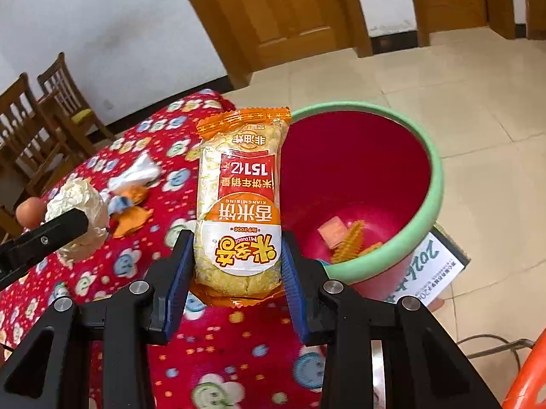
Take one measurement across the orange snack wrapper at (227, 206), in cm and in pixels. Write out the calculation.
Physical span ≈ 3.6 cm
Edges: (197, 205), (279, 208)
Span in the image = √((279 − 197)² + (208 − 205)²) = 82 px
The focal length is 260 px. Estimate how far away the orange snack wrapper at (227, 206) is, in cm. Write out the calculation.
Depth = focal length × physical span ÷ span in the image = 260 × 3.6 ÷ 82 = 11.4 cm
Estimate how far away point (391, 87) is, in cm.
113.5
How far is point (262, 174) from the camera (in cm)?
11.9
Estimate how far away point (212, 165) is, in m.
0.12
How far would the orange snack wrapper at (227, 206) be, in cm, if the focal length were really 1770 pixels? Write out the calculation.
Depth = focal length × physical span ÷ span in the image = 1770 × 3.6 ÷ 82 = 77.7 cm
